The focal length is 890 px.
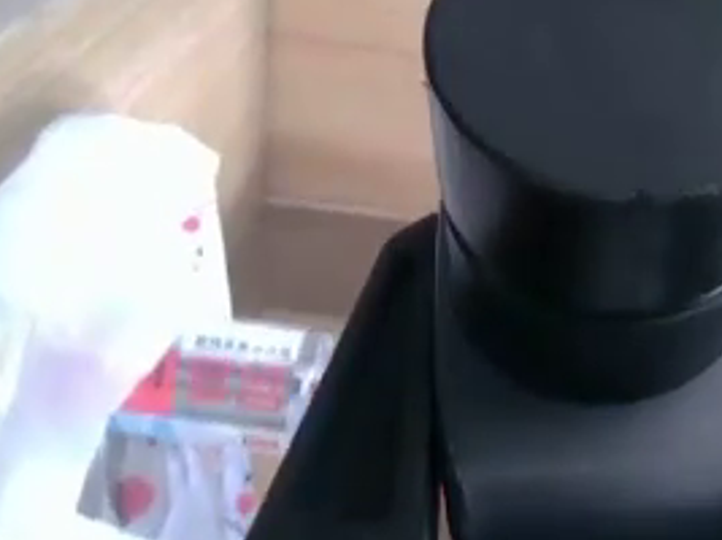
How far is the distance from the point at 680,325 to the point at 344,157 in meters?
0.868

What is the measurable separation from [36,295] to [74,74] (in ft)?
0.519

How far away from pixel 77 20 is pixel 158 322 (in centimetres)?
18.9

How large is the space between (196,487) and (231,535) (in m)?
0.041

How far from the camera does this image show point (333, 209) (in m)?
0.958

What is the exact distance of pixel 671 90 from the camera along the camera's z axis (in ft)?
0.208

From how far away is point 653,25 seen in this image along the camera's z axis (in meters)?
0.067

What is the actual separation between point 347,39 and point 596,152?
834 millimetres

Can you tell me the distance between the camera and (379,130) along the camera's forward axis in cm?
91.1

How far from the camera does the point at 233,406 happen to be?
386mm

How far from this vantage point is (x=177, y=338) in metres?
0.395

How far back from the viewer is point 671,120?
0.062 meters

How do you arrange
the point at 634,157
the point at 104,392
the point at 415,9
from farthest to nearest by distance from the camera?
the point at 415,9
the point at 104,392
the point at 634,157

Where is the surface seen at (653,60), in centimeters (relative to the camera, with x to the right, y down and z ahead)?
(2.2, -1.6, 6.5)

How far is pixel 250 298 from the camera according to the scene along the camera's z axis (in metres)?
0.997

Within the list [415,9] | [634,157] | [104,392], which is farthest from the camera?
[415,9]

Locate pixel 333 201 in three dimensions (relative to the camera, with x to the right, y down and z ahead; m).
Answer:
(-0.024, -0.074, 0.957)

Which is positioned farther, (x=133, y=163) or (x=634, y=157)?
(x=133, y=163)

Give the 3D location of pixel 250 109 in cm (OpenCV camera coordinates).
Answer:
(-10.1, -15.4, 87.3)

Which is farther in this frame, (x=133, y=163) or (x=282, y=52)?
(x=282, y=52)

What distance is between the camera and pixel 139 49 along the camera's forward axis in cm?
58.3

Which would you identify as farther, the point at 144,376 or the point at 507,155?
the point at 144,376

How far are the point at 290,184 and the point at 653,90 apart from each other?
897 millimetres
